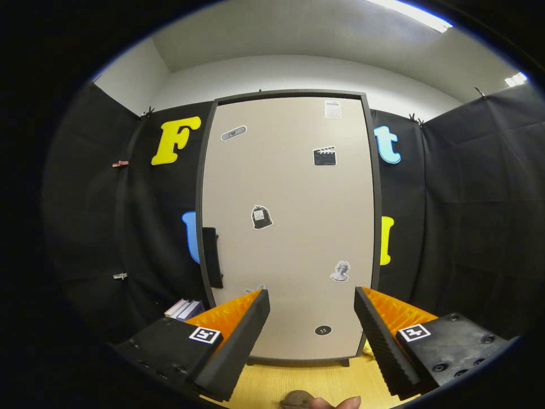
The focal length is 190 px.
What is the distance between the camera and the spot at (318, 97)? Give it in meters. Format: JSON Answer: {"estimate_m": 0.350}
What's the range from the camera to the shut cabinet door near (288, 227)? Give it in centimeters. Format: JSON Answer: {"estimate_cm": 34.3}
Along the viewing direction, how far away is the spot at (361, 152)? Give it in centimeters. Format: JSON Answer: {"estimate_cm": 32.5}
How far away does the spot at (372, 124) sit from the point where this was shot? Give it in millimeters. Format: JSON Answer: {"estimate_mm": 323}
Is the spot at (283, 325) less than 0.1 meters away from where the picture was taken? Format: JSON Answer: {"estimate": false}
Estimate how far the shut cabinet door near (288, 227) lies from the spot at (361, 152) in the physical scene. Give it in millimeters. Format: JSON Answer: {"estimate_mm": 224}
